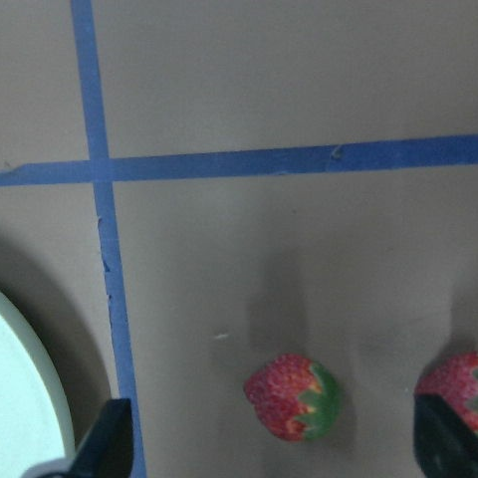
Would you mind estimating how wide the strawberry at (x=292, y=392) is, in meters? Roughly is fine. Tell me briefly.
The true width of the strawberry at (x=292, y=392) is 0.03 m.
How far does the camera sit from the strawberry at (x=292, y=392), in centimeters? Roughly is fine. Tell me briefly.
The camera sees the strawberry at (x=292, y=392) at a depth of 16 cm.
